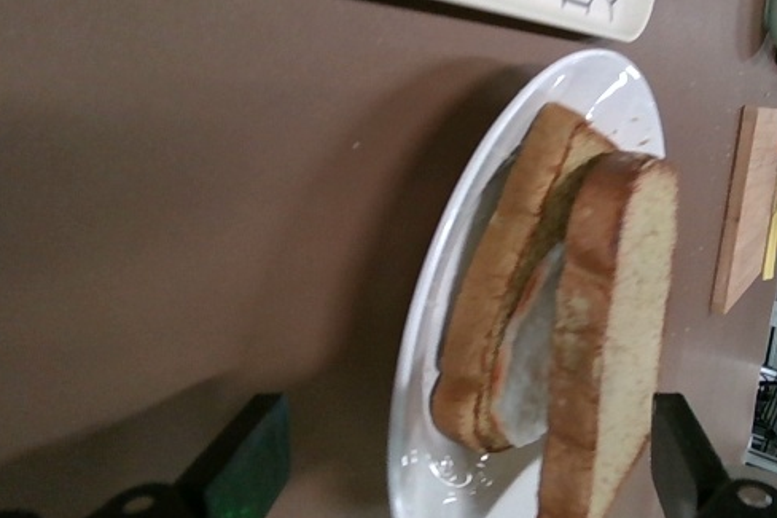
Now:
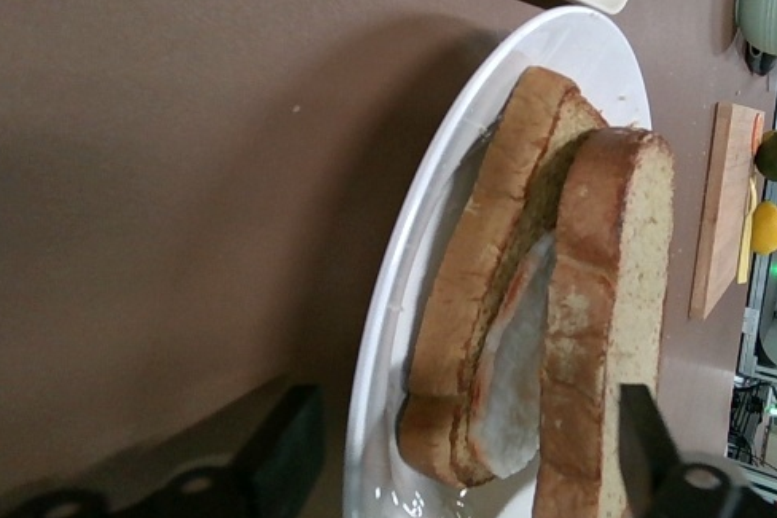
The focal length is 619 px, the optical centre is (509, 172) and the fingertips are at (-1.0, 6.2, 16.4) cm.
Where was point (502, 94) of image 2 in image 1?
[523, 127]
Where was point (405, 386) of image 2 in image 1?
[438, 367]
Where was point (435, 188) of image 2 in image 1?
[466, 207]
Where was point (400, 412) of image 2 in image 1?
[433, 388]
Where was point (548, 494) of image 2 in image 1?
[553, 460]
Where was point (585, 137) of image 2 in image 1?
[594, 162]
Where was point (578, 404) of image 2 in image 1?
[578, 387]
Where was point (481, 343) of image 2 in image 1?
[501, 333]
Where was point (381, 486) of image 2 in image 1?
[417, 449]
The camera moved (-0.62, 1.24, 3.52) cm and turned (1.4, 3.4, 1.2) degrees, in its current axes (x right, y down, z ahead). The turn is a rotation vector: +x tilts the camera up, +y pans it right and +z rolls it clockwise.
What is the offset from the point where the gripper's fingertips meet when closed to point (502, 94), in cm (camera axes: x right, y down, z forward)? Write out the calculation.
In image 1: (523, 127)
Lens distortion: small
With the camera's turn undone = (523, 127) rotated by (-1.4, -3.4, -1.2) degrees = (485, 142)
Shift in y = 142 - 94 = 48 px
Pixels from centre = 142 - 172 = -30 px
Depth = (focal length * move down - pixels from centre * move ahead) / shift = (619 * 1.24 - (-30) * 3.52) / 48 = (767.56 - (-105.6)) / 48 = 873.16 / 48 = 18.2 cm
Right of the camera = (x - centre x) * depth / focal length = (502 - 509) * 18.2 / 619 = -0.2 cm
Down from the camera = (y - centre y) * depth / focal length = (94 - 172) * 18.2 / 619 = -2.3 cm
Offset = (right, down, depth) - fingertips = (-0.2, -2.3, 18.2) - (-1.0, 6.2, 16.4) = (0.8, -8.5, 1.8) cm
Would closing now pinch that exact spot? no
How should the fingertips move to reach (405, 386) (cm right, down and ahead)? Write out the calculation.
In image 1: (438, 367)
Lens distortion: small
With the camera's turn undone = (438, 367) rotated by (-1.4, -3.4, -1.2) degrees = (404, 387)
Shift in x = 404 - 405 = -1 px, too small to triangulate
Depth by eye: about 18.4 cm
Right of the camera = (x - centre x) * depth / focal length = (405 - 509) * 18.4 / 619 = -3.1 cm
Down from the camera = (y - centre y) * depth / focal length = (386 - 172) * 18.4 / 619 = 6.4 cm
Offset = (right, down, depth) - fingertips = (-3.1, 6.4, 18.4) - (-1.0, 6.2, 16.4) = (-2.1, 0.2, 2.0) cm
Would closing now pinch that exact spot? no
